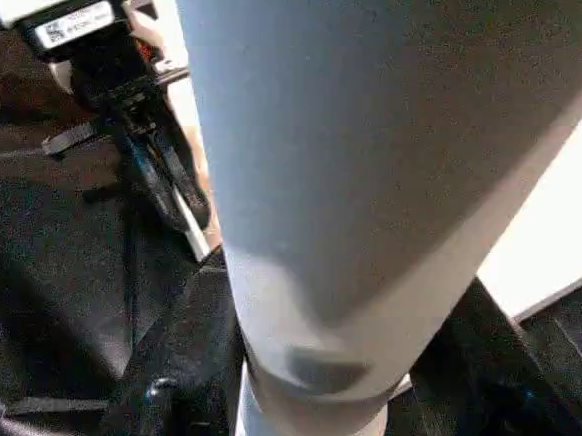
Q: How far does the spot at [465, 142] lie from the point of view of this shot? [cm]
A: 4.1 cm
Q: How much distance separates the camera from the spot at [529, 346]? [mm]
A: 68 mm
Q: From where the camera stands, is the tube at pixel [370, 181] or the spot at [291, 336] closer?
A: the tube at pixel [370, 181]
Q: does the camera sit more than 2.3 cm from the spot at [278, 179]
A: yes
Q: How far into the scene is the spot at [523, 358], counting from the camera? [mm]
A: 66 mm
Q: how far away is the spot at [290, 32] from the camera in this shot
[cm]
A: 3.7 cm
